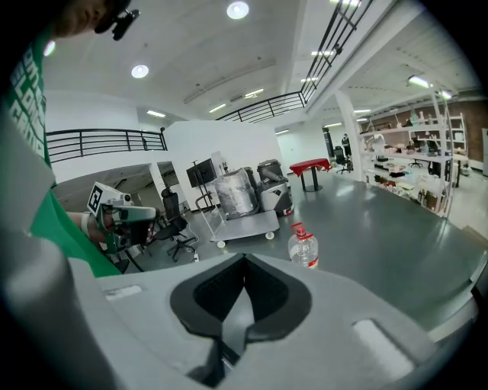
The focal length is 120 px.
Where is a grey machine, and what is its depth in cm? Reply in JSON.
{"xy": [273, 191], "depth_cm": 200.8}
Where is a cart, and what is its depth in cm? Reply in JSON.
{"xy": [224, 231], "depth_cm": 190.5}
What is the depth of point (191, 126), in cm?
349.4
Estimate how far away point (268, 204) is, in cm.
211.3
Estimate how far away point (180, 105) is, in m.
5.086
